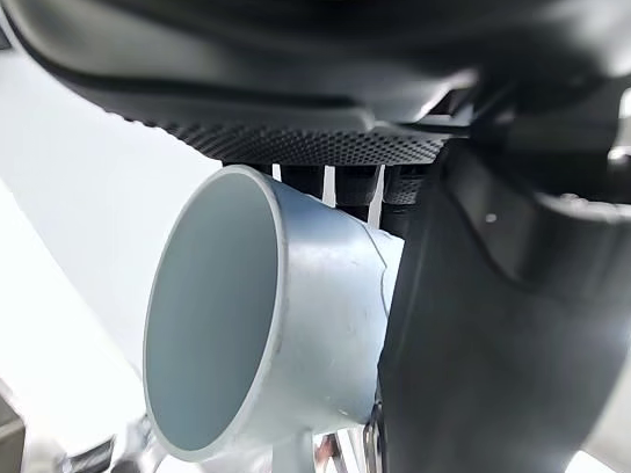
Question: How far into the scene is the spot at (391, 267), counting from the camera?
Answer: about 9.8 centimetres

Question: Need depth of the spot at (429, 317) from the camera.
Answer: about 5.4 centimetres

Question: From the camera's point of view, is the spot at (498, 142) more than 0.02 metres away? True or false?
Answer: true

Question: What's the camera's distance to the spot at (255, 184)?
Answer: about 9.5 centimetres

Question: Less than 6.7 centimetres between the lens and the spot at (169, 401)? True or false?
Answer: false

